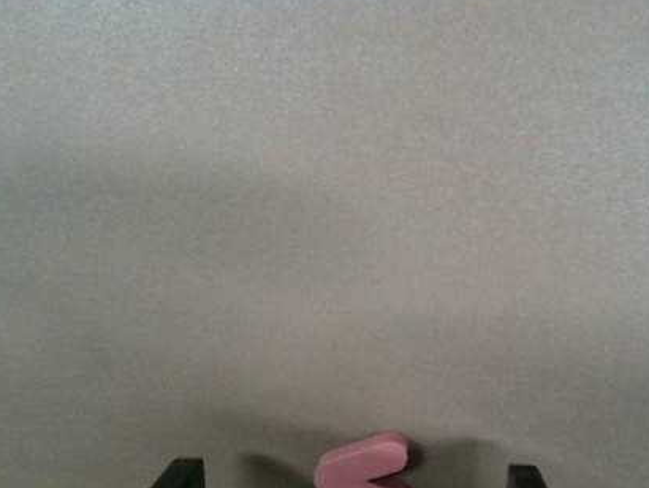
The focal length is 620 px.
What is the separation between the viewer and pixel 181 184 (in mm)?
163

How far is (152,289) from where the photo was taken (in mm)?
167

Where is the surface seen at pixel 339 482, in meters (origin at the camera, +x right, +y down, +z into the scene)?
(0.004, 0.062, 0.157)

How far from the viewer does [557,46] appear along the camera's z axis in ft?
0.474

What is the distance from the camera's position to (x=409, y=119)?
0.152 metres

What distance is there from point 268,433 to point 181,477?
0.089 ft

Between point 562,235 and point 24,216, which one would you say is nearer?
point 562,235

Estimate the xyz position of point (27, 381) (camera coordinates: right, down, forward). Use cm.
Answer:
(-8.0, 3.8, 17.5)

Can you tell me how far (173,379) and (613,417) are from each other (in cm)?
11.7

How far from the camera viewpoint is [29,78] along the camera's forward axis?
0.545 feet

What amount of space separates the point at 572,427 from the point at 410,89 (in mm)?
96

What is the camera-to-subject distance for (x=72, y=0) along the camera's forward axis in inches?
6.38

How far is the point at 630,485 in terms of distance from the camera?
152mm

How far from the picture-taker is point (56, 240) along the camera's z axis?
0.170 m

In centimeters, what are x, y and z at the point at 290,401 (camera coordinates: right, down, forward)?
(-0.9, 4.2, 16.4)

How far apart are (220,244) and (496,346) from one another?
7.6 cm

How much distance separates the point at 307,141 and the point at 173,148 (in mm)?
35

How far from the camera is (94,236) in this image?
0.551 ft

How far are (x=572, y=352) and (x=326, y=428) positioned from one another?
0.068 metres
